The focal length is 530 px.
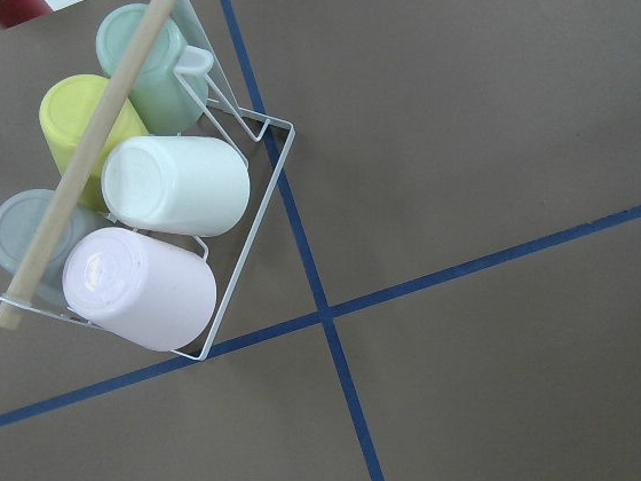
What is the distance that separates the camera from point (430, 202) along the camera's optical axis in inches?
18.46

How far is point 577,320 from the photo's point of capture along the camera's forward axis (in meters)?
0.432

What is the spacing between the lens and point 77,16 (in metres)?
0.557

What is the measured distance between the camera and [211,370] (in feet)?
1.467

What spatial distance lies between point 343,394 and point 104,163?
0.253m

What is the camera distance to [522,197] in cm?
46.3

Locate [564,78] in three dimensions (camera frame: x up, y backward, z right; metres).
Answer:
(0.145, -0.488, 0.219)

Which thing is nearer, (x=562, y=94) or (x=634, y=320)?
(x=634, y=320)

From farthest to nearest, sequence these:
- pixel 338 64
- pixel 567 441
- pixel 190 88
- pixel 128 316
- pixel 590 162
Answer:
pixel 338 64, pixel 590 162, pixel 567 441, pixel 190 88, pixel 128 316

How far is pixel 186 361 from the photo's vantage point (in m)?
0.451

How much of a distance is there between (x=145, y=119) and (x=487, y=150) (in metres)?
0.288

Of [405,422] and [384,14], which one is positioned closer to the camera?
[405,422]

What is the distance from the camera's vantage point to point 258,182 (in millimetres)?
488

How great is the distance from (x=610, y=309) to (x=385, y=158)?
0.223 meters

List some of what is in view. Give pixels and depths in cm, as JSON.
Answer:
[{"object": "cup rack", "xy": [90, 148], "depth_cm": 32.4}]

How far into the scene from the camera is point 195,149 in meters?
0.350

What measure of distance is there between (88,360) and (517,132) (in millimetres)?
428

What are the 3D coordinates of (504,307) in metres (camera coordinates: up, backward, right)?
(-0.055, -0.440, 0.151)
